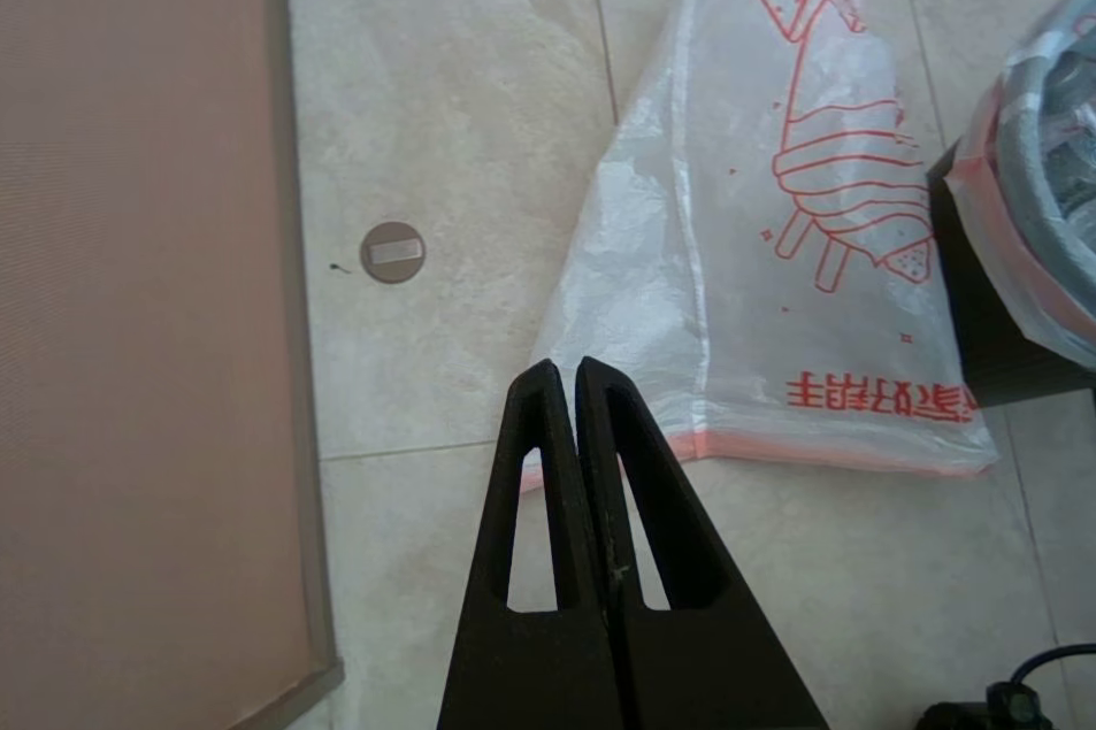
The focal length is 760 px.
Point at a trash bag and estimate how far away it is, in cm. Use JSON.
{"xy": [750, 291], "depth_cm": 57.6}
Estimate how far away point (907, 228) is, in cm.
49.7
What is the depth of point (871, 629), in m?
0.628
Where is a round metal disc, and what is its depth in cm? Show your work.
Pixel: (392, 251)
Edges: (370, 274), (415, 230)
Size in pixels = √((415 − 370)² + (274 − 230)²) = 63 px
True size ≈ 5.9 cm
Depth = focal length × true size ÷ size in pixels = 760 × 5.9 ÷ 63 = 71.2 cm
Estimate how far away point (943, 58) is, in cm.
75.1
